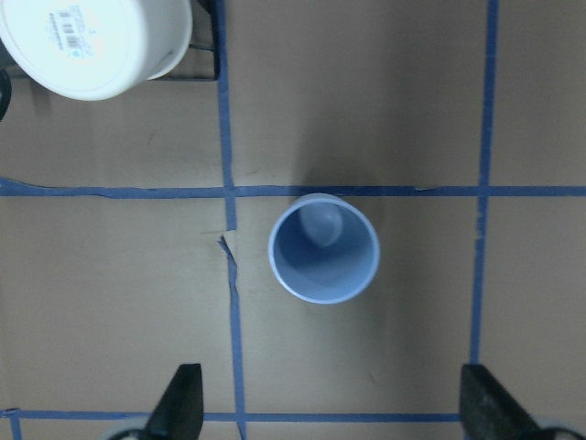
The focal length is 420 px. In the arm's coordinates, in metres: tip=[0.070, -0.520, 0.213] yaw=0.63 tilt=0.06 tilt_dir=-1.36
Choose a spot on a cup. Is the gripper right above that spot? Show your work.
Cup: pixel (324, 248)
Spot straight below the gripper: (314, 244)
Offset right in the picture ≈ 0.009 m
Offset up in the picture ≈ -0.005 m
Picture right, in the arm's axes = (cos(yaw), sin(yaw)) = (cos(0.63), sin(0.63)) = (0.808, 0.589)
Picture up, in the arm's axes = (-sin(yaw), cos(yaw)) = (-0.589, 0.808)
Move = offset right × picture right + offset up × picture up = 0.009 × (0.808, 0.589) + (-0.005) × (-0.589, 0.808) = (0.010, 0.001) m
Target = tip + move = (0.070, -0.520) + (0.010, 0.001) = (0.080, -0.519) m
Length of the move = √(0.010² + 0.001²) = 0.010 m
Lined up (within 0.02 m)? 0.010 < 0.02, so yes
